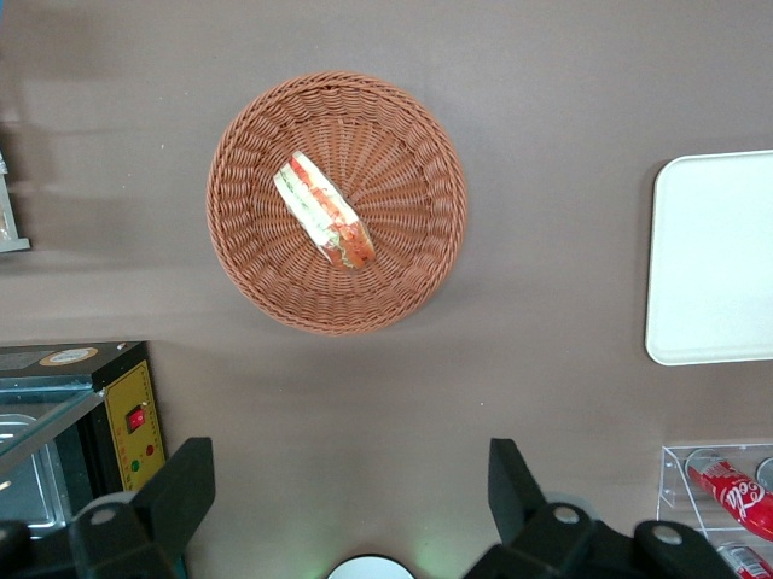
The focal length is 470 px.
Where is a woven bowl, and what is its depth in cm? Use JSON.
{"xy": [399, 258], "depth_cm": 58.0}
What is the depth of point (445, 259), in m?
0.54
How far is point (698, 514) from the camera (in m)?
0.67
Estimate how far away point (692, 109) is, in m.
0.55
